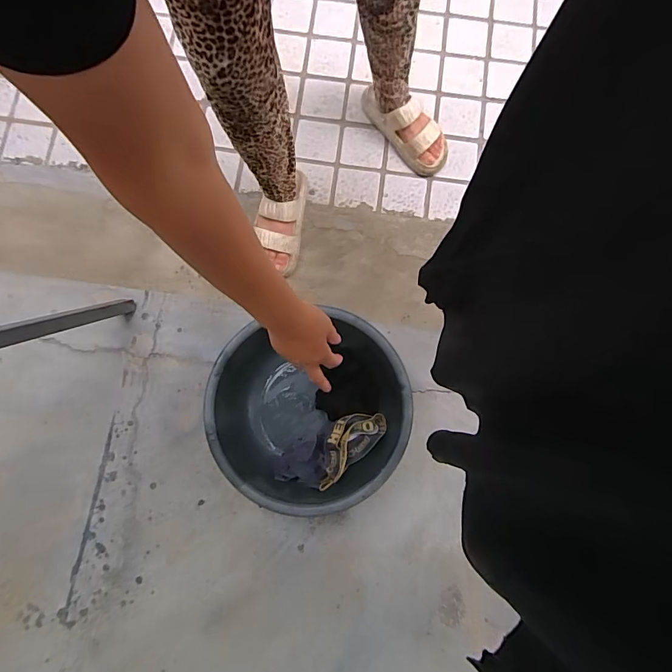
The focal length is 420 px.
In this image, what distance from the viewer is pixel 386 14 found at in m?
0.749

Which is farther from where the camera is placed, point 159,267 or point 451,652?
point 159,267

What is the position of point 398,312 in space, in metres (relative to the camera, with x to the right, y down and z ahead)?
(0.148, -0.056, 0.981)

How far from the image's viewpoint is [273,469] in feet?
2.521

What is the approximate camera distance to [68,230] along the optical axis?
1006 mm

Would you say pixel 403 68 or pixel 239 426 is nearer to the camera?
pixel 239 426

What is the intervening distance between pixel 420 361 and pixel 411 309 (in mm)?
146

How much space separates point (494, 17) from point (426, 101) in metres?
0.328

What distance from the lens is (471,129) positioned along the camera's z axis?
110.3 centimetres

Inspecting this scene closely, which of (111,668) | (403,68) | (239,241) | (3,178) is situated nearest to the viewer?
(239,241)

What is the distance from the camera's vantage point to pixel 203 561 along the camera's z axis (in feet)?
2.532

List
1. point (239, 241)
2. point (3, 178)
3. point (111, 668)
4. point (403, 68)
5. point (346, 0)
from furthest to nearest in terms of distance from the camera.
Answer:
point (346, 0)
point (3, 178)
point (403, 68)
point (111, 668)
point (239, 241)

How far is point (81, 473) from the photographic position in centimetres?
79.4

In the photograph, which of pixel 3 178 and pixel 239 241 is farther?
pixel 3 178

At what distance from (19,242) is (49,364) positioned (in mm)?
371

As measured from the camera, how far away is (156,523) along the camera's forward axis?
78.7cm

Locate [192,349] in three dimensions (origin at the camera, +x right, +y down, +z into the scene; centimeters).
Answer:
(-29.3, 2.8, 85.0)

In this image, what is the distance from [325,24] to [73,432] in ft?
3.897

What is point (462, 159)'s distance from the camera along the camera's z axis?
3.507 feet

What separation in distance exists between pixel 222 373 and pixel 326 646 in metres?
0.520

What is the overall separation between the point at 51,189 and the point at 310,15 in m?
0.843

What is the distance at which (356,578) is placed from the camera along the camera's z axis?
779 millimetres

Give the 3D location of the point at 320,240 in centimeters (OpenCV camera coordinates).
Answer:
(-3.9, -23.8, 103.7)
